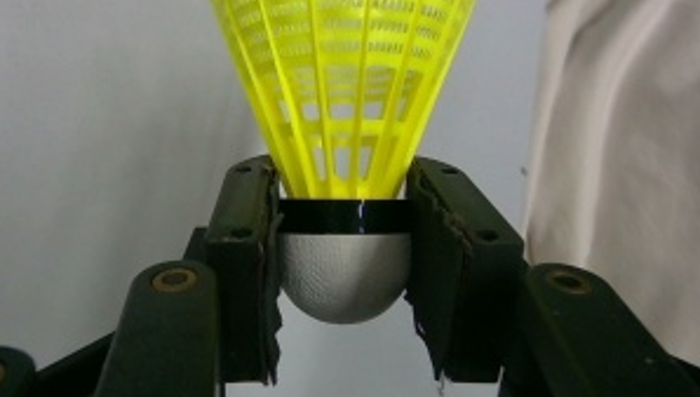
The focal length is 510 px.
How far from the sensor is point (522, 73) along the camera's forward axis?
0.727ft

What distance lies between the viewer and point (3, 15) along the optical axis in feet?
0.539

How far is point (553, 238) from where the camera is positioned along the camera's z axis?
25.2 cm

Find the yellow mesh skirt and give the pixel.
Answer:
[348,31]

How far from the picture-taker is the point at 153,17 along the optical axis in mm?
179

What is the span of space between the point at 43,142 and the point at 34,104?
1.4cm

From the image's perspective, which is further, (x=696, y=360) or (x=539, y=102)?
(x=539, y=102)

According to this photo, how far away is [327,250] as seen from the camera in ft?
0.271

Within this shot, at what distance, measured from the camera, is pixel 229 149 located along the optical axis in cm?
18.4

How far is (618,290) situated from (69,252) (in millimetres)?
232

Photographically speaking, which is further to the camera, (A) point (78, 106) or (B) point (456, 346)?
(A) point (78, 106)

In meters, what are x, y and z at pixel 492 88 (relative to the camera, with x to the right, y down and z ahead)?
(0.058, -0.046, 0.217)

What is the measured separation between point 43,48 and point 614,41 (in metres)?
0.259

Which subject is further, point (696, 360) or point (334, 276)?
point (696, 360)

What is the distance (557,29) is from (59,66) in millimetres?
238

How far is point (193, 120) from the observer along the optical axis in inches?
7.15

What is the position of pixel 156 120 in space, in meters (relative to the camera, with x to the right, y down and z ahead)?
(-0.070, -0.028, 0.178)

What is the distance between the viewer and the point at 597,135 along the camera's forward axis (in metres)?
0.258
